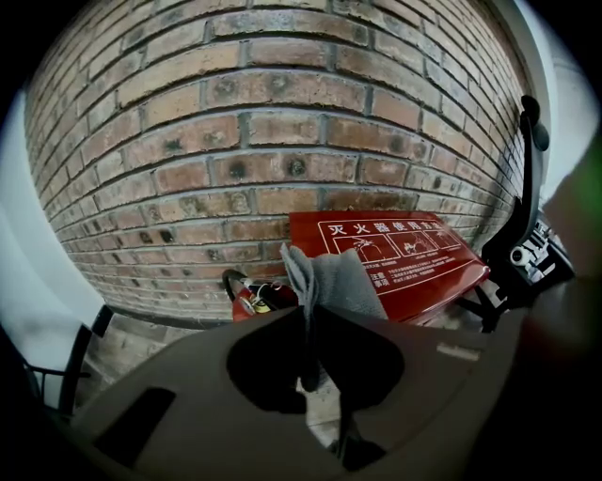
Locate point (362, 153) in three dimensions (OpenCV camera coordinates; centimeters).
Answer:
(10.0, -14.5, 21.1)

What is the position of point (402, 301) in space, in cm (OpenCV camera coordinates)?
(10.0, 6.4, 12.0)

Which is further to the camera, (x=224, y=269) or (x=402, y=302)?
(x=224, y=269)

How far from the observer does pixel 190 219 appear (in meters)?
0.229

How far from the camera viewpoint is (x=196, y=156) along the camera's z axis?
0.171m

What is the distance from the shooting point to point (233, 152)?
182mm

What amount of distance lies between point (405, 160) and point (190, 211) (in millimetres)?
424

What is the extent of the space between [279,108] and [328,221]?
0.596 ft

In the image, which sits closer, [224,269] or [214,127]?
[214,127]

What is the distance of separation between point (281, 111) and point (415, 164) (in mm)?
274

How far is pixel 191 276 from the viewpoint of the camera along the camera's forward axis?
1.042ft

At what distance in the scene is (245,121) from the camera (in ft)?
0.521

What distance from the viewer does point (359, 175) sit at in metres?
0.234

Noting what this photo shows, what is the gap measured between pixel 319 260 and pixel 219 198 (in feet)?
0.673

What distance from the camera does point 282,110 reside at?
15.8cm

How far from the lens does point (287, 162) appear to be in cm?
20.5

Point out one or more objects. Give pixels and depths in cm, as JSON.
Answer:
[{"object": "box", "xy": [401, 259], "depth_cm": 16.1}, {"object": "cloth", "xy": [329, 280], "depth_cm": 11.8}]

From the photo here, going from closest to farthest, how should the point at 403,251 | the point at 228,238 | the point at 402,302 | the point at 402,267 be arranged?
the point at 402,302
the point at 402,267
the point at 403,251
the point at 228,238
